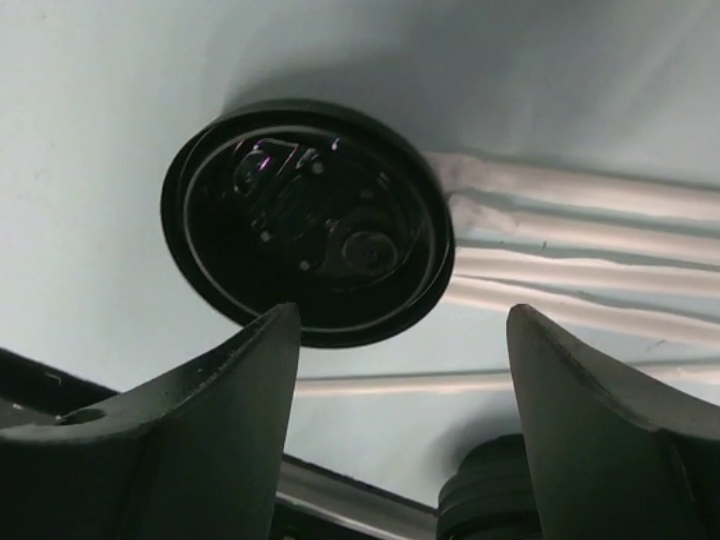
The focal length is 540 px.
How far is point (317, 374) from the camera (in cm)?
24.4
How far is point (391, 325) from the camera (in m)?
0.184
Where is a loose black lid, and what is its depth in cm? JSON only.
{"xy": [306, 238], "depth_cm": 18.1}
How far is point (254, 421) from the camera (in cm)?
10.7
